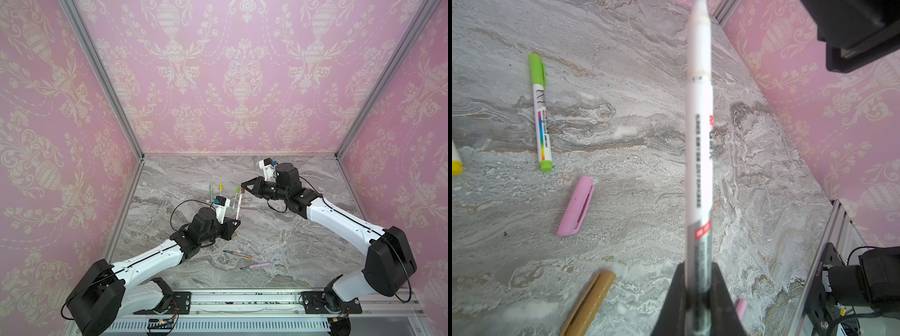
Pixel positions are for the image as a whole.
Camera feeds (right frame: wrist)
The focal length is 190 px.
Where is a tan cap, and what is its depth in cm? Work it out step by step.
Pixel: (590, 302)
Edge pixels: (579, 300), (598, 310)
Size in pixels = √((598 - 579)² + (310 - 300)²) = 21 px
Real size ≈ 1.9 cm
Depth = focal length · real size / size in pixels = 190 · 1.9 / 21 = 17.2 cm
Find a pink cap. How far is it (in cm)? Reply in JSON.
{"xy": [576, 207], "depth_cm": 19.0}
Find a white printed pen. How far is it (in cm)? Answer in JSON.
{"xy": [698, 150], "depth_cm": 6.8}
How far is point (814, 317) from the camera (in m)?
0.32
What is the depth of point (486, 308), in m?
0.14
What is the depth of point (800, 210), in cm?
45.5
